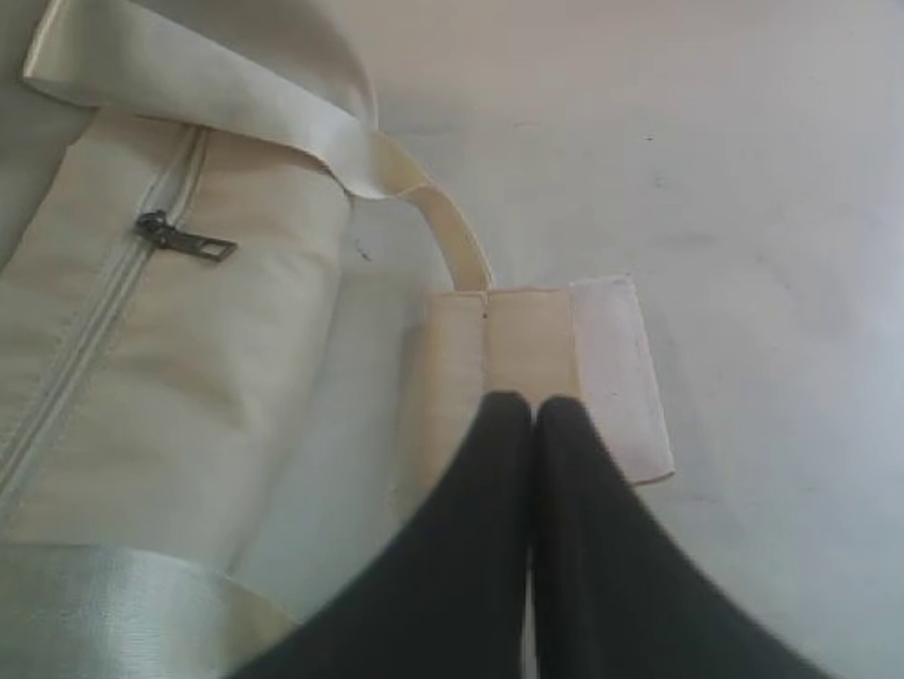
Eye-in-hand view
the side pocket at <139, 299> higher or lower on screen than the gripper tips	higher
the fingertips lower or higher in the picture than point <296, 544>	higher
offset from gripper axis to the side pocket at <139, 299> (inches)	4.9 to the left / 2.0 down
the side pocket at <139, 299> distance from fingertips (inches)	8.3
